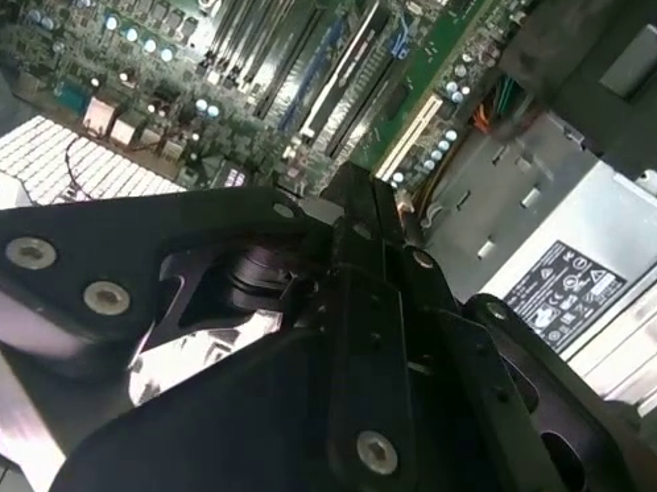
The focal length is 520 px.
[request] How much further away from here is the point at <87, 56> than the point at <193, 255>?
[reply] 269 millimeters
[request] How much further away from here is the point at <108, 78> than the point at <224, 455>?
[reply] 309 millimeters
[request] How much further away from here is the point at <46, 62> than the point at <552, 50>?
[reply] 89 millimeters
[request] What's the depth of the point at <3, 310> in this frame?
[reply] 69 millimeters
